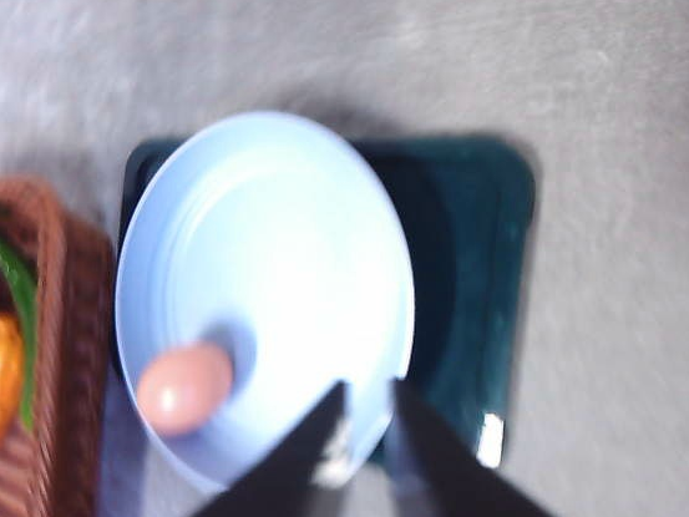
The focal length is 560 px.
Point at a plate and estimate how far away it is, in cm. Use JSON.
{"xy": [263, 249], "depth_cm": 31.0}
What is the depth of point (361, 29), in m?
0.290
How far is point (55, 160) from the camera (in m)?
0.419
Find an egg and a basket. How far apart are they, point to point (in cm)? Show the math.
Egg: pixel (186, 383), depth ≈ 29.2 cm
Basket: pixel (30, 498), depth ≈ 32.0 cm
Gap across the image ≈ 12.1 cm
Depth gap = 32.0 − 29.2 = 2.8 cm
Total distance = √(gap across the image² + depth gap²) = √(12.1² + 2.8²) = 12.4 cm
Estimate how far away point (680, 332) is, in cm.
21.9
